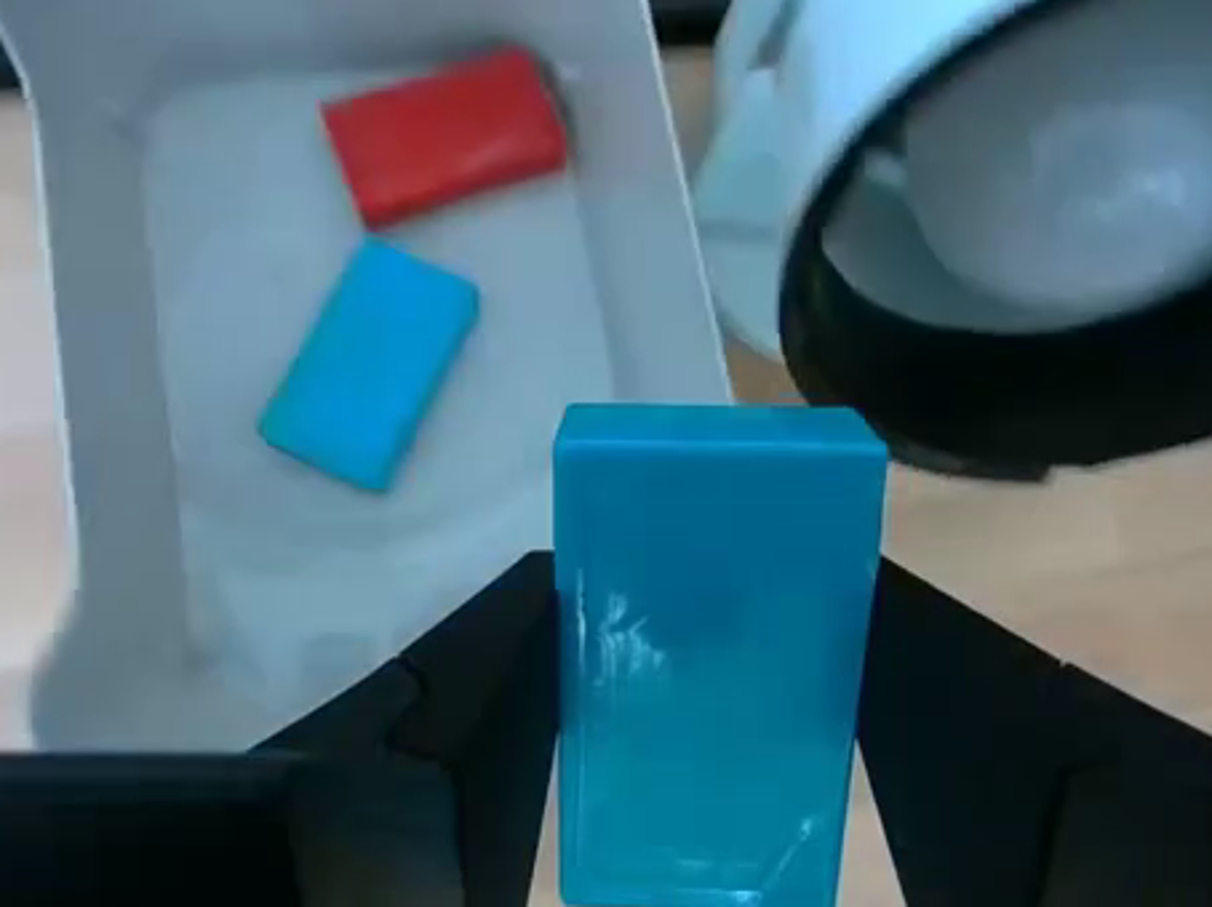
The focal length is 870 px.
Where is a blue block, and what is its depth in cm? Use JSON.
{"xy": [719, 497], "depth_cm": 8.5}
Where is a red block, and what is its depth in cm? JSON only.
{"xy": [452, 134], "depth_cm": 24.4}
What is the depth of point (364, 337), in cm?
23.3
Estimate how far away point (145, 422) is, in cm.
21.6
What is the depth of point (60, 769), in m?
0.04
